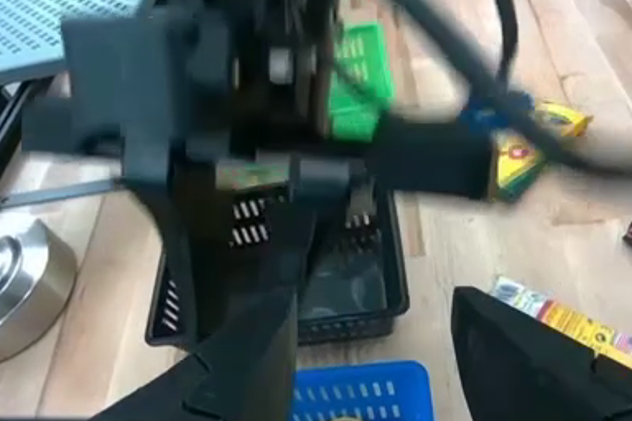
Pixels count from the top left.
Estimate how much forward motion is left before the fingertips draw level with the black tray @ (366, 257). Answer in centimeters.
Roughly 25cm.
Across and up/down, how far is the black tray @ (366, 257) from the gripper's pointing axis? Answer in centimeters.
The gripper should go 2cm right and 10cm down.
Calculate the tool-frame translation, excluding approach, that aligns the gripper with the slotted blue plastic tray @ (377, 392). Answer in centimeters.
Move 1cm right and 13cm down.
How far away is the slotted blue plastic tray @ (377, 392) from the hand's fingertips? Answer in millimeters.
About 183mm straight-line.
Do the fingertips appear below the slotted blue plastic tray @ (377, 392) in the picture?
No.
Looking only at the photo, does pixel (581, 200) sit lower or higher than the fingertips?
In the photo, pixel (581, 200) appears higher than the fingertips.
